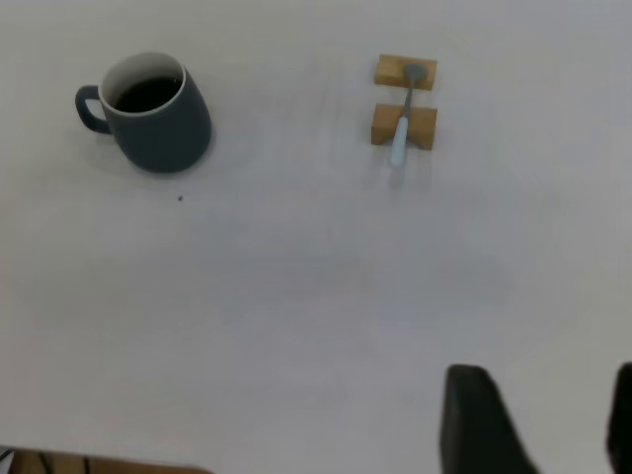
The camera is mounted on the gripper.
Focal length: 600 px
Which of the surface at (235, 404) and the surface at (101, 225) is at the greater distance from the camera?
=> That would be the surface at (101, 225).
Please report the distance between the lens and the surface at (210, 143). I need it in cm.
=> It's roughly 60.6cm from the lens.
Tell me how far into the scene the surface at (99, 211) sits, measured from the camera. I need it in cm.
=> Roughly 57.6cm.
